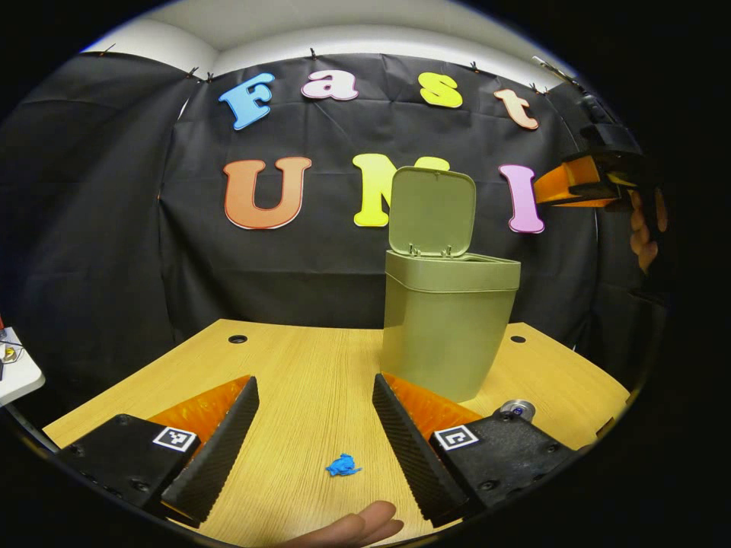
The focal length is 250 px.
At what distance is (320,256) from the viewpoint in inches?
29.39

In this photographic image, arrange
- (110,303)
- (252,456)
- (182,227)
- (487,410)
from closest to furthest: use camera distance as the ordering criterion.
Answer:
(252,456) → (487,410) → (110,303) → (182,227)

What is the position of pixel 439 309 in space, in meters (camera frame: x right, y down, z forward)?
(0.095, 0.049, 0.295)

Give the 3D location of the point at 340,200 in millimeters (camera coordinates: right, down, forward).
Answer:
(-72, -268, 748)

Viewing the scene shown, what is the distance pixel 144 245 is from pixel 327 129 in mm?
791

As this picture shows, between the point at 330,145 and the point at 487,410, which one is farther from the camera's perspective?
the point at 330,145

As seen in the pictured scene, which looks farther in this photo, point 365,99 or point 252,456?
point 365,99

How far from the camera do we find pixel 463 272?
0.286 m

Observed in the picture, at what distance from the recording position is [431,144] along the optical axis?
0.756 metres

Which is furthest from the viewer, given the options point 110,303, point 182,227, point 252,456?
point 182,227

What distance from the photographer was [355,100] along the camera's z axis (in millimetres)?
716

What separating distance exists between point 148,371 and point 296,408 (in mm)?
314

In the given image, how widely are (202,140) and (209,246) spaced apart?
49.1 centimetres

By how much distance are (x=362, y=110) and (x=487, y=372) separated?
97.5 centimetres

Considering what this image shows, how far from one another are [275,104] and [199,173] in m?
0.423

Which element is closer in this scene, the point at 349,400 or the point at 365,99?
the point at 349,400

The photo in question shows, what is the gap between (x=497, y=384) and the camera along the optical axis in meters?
0.378

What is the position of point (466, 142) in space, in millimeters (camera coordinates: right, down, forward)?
(441, -598, 799)

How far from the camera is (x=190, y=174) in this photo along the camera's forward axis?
2.065 ft

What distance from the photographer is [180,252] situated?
66.1 centimetres

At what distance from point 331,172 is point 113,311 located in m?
0.884

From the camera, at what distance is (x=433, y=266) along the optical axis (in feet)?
0.931

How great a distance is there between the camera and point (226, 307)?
0.724 m
